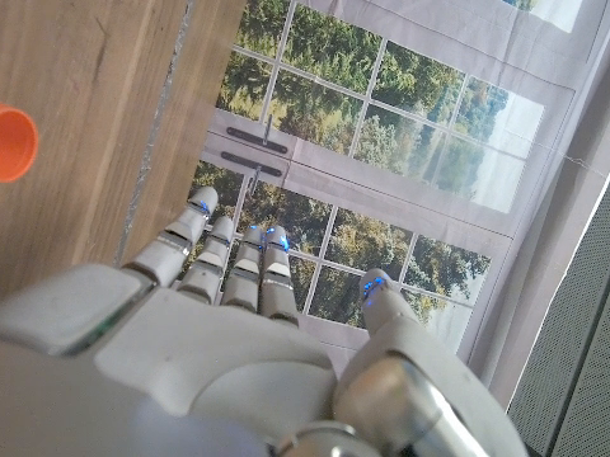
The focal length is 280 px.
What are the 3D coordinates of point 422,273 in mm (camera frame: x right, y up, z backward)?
(264, -96, -664)

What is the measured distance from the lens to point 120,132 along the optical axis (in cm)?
22.9

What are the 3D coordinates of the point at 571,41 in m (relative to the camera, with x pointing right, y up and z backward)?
(0.569, 0.371, -0.670)

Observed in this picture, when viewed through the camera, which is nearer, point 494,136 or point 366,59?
point 366,59

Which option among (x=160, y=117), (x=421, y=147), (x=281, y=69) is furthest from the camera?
(x=421, y=147)

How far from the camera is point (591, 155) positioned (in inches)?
26.94

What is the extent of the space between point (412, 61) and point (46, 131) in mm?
648

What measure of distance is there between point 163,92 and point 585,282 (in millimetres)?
1513

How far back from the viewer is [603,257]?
115.8cm

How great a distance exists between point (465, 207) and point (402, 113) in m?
0.24

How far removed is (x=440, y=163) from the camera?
2.121 ft

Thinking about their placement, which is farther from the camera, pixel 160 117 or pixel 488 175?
pixel 488 175

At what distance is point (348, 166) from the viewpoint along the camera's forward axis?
610mm

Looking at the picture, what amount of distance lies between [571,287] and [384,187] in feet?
3.36

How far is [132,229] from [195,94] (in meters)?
0.20

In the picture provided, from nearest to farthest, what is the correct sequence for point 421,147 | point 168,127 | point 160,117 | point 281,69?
point 160,117 < point 168,127 < point 281,69 < point 421,147

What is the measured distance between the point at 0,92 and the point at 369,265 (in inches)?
23.74

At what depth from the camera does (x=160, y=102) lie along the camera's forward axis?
29.0 centimetres

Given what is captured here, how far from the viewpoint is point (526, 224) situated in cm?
69.6

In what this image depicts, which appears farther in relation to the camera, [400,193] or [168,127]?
[400,193]

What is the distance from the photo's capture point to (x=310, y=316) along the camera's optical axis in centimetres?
62.1

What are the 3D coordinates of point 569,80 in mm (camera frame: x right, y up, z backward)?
(575, 297, -678)

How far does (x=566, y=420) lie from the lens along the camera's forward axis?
3.764 ft
